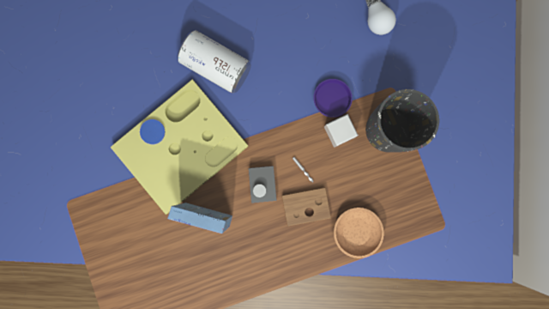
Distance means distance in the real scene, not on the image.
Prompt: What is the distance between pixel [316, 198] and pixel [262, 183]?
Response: Approximately 10.3 cm

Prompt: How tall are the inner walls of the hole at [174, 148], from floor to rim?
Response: Approximately 1.0 cm

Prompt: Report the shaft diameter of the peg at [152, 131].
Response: Approximately 4.6 cm

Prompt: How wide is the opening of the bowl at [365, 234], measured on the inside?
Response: Approximately 8.3 cm

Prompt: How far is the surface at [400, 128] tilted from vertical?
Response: Approximately 90°

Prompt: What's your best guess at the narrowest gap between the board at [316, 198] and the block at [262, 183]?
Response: Approximately 1.0 cm

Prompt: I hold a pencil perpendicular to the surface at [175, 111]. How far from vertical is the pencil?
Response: Approximately 0°

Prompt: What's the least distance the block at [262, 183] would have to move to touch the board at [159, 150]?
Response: Approximately 3.3 cm

